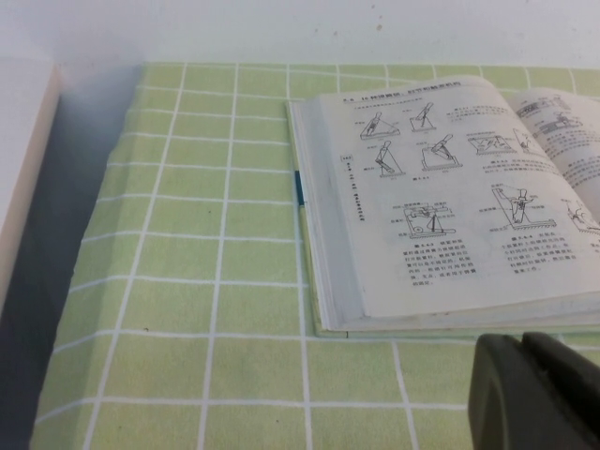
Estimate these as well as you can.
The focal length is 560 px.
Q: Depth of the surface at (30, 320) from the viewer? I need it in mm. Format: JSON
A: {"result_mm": 706}
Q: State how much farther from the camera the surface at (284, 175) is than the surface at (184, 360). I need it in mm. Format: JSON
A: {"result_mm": 133}
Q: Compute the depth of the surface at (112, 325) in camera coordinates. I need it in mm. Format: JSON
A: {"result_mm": 300}
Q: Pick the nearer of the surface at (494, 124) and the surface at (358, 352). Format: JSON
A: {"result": "surface at (358, 352)"}
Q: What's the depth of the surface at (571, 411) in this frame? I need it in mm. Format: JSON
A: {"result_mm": 81}
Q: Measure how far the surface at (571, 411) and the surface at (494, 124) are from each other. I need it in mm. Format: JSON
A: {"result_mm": 390}
